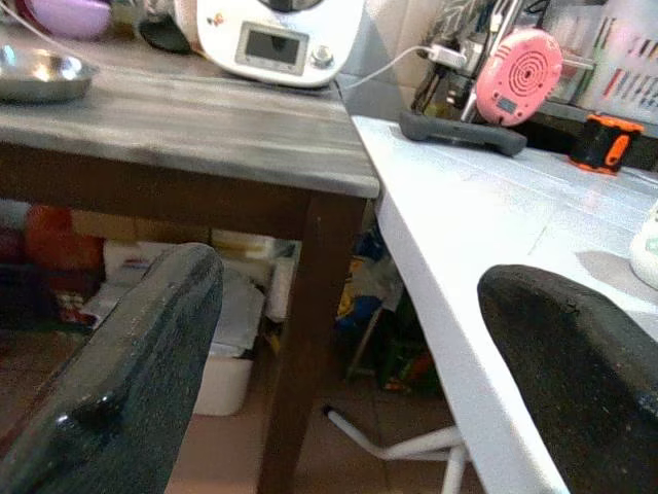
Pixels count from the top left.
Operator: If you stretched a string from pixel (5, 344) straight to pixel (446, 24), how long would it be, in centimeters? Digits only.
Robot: 124.9
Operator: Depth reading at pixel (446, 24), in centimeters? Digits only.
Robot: 83.8
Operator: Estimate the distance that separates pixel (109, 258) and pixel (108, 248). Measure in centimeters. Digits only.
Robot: 2.4
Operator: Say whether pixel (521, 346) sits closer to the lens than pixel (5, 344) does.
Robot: Yep.
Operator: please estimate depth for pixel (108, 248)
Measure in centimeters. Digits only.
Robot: 95.7
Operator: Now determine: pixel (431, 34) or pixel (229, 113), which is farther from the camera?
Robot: pixel (431, 34)
